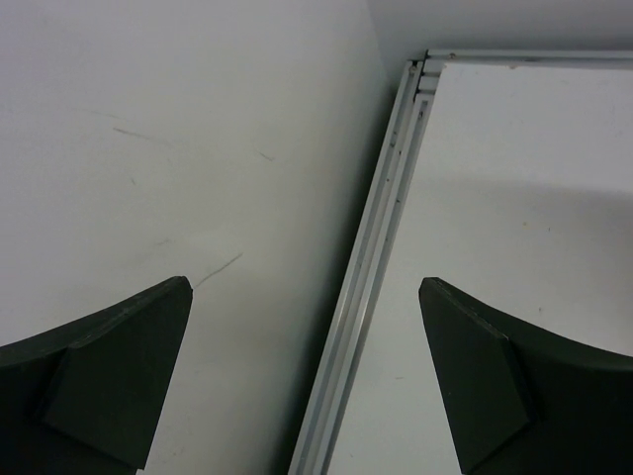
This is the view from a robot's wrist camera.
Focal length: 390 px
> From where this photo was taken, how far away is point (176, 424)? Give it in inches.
That's 14.2 in.
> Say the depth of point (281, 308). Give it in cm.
Its depth is about 50.0 cm.
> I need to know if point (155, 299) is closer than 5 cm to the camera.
no
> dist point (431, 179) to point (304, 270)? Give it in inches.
Around 8.2 in, point to point.
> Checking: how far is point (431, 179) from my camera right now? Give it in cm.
The depth is 50.6 cm.
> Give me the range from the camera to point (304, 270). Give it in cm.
Point (304, 270) sits about 53.5 cm away.
